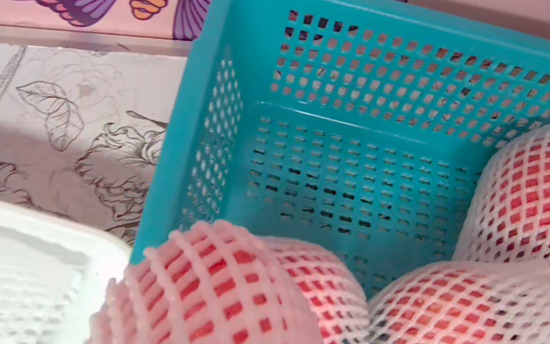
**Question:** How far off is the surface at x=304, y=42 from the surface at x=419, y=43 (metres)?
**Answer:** approx. 0.079 metres

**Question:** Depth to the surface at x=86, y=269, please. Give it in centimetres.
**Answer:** approx. 30.0 centimetres

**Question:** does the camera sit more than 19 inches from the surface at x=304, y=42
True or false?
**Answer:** false

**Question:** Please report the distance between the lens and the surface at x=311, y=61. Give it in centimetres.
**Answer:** approx. 34.2 centimetres

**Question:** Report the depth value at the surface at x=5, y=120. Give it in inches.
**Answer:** approx. 13.6 inches

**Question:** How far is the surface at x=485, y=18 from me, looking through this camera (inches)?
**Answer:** approx. 15.9 inches

